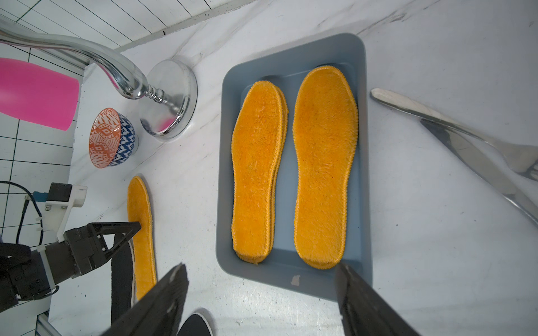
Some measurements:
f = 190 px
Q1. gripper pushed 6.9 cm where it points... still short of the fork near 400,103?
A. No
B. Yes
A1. B

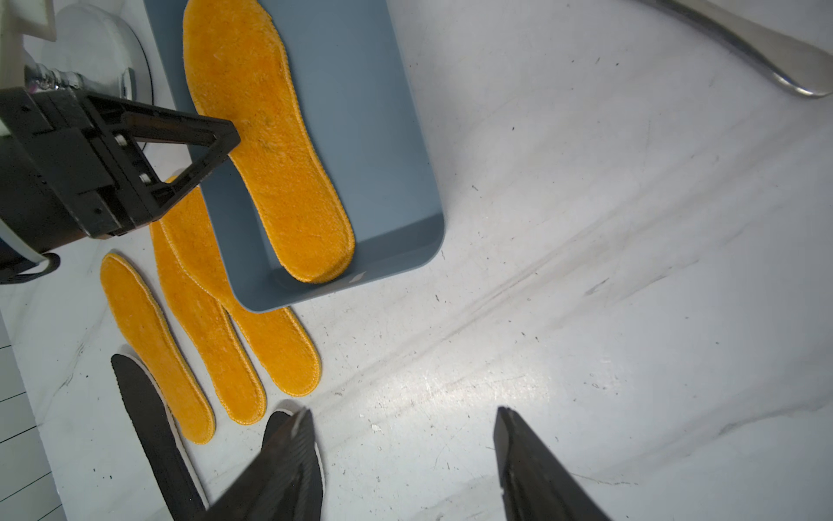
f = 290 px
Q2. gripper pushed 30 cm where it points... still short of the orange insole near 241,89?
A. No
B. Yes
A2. A

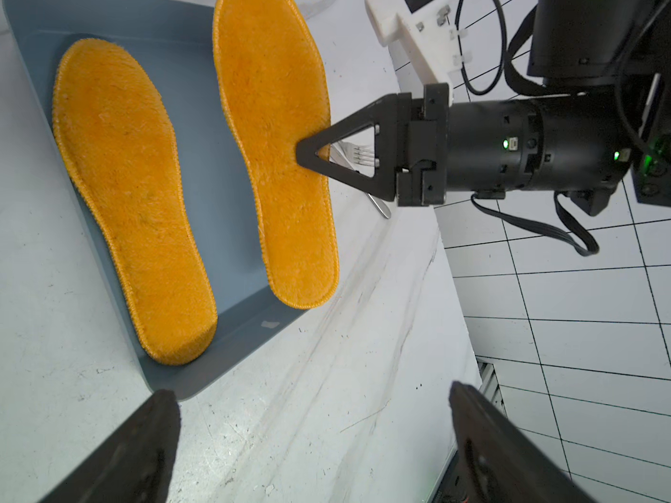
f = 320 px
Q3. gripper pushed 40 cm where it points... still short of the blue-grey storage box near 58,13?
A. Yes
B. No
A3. B

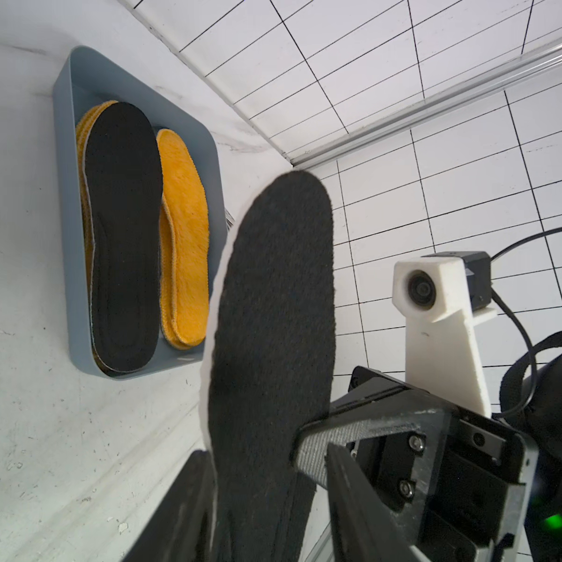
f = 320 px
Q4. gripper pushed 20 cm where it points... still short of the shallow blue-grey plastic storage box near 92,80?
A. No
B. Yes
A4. B

